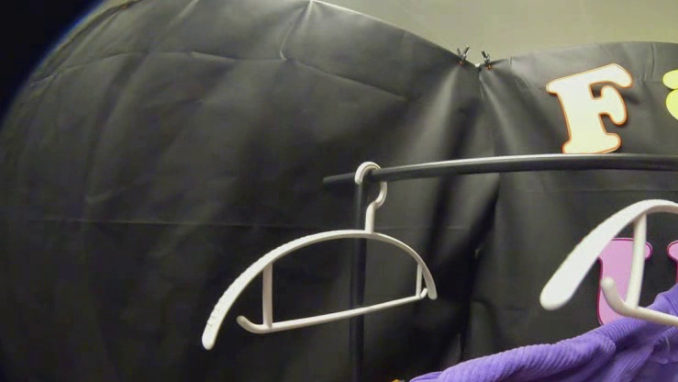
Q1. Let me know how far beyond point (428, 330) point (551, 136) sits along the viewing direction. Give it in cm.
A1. Roughly 10.5 centimetres.

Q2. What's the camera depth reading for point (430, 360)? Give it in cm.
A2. Roughly 65.2 centimetres.

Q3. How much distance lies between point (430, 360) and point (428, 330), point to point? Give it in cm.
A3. Roughly 11.6 centimetres.

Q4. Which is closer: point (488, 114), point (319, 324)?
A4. Point (319, 324).

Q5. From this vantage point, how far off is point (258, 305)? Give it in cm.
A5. Roughly 48.5 centimetres.

